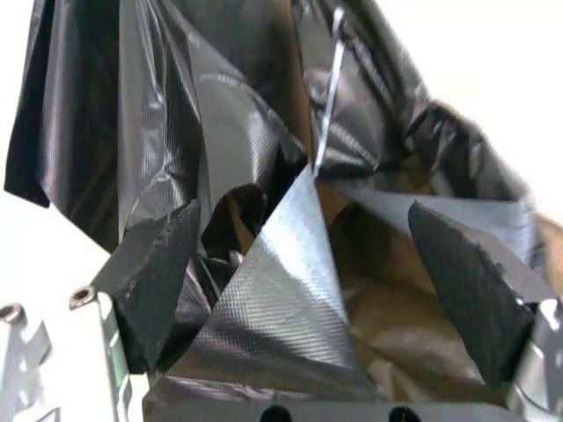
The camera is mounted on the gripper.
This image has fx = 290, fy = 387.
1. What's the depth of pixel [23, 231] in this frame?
It's roughly 242 mm from the lens.
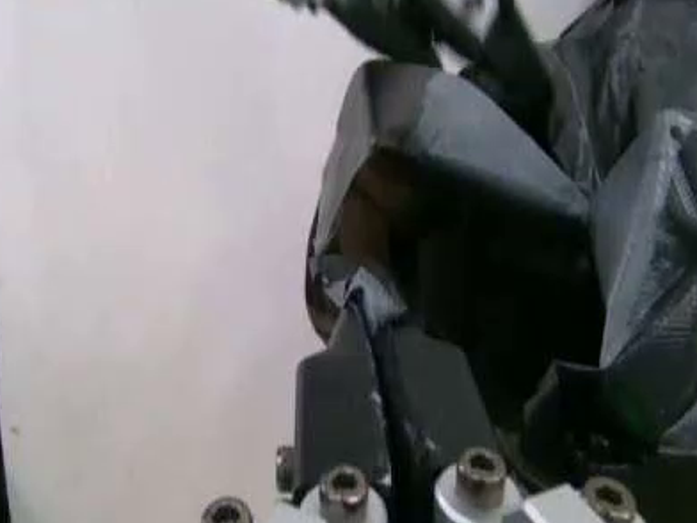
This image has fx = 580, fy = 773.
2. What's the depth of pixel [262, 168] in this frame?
It's roughly 557 mm from the lens.
